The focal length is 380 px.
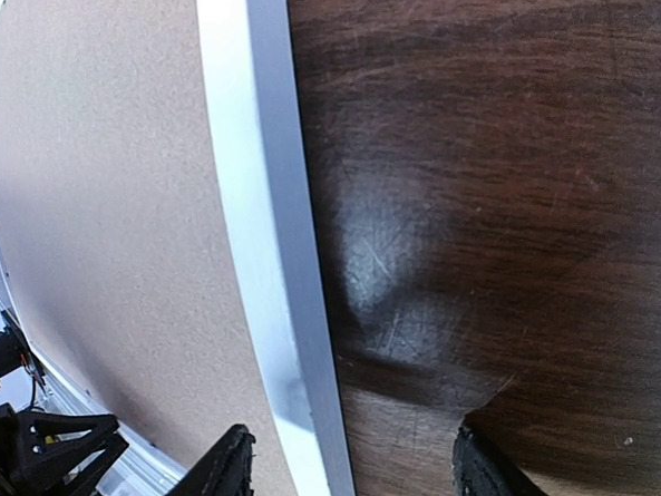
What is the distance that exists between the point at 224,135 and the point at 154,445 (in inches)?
9.48

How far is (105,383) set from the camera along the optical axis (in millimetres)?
230

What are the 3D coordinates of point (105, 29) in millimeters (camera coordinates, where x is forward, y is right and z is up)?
(109, -86, 82)

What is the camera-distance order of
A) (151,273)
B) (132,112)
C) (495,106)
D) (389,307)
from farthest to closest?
(151,273) > (132,112) > (389,307) > (495,106)

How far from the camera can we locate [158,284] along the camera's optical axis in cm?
13.7

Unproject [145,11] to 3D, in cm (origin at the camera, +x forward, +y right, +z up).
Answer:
(9.6, -6.1, 7.6)

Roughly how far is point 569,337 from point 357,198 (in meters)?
0.06

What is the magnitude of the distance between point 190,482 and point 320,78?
0.09 metres

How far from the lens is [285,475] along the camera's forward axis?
142 millimetres

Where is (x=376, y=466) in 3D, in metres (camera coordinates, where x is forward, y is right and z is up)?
(0.113, 0.015, -0.074)

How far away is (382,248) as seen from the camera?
0.280 ft

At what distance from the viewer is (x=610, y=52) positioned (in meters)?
0.05

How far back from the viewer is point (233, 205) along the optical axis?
8.6cm

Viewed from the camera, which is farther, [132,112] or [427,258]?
[132,112]

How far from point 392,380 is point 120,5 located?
6.00 inches

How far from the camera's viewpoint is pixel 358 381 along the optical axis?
10.3 centimetres

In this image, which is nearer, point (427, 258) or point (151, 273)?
point (427, 258)

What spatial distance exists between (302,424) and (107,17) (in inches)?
6.19

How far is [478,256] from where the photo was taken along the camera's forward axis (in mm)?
74

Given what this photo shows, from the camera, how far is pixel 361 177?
0.08 meters

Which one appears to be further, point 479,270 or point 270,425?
point 270,425

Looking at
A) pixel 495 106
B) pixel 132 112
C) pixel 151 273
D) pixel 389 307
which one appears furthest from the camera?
pixel 151 273

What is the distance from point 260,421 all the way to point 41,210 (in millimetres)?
191
